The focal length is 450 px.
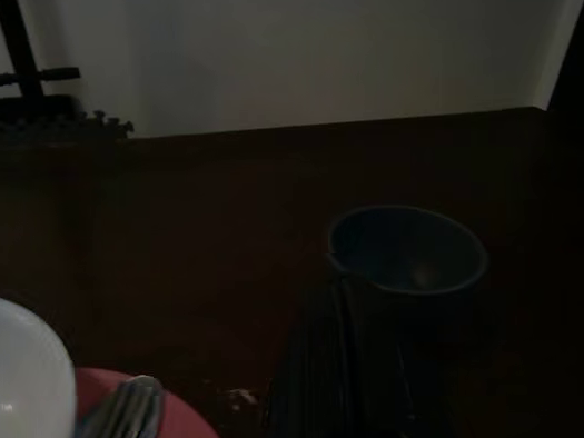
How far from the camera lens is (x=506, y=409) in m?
0.23

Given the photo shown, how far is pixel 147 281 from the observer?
324mm

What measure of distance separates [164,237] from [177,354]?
0.13 metres

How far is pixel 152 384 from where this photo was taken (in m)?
0.22

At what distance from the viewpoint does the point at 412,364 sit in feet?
0.24

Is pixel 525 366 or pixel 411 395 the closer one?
pixel 411 395

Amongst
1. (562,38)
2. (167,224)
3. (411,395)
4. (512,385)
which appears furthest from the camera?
(562,38)

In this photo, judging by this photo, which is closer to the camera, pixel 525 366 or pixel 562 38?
pixel 525 366

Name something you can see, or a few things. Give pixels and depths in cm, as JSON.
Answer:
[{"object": "small dark grey cup", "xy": [409, 248], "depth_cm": 32.2}]

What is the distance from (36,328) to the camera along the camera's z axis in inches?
7.75

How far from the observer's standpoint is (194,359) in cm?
26.2

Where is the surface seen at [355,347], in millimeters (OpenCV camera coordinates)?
(10, 21, 74)

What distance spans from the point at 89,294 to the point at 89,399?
0.356 feet

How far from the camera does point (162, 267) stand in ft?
1.11

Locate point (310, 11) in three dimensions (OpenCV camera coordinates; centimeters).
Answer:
(3.8, -40.7, 90.0)

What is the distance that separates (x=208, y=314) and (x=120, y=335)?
5.5 cm

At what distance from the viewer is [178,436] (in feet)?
0.66
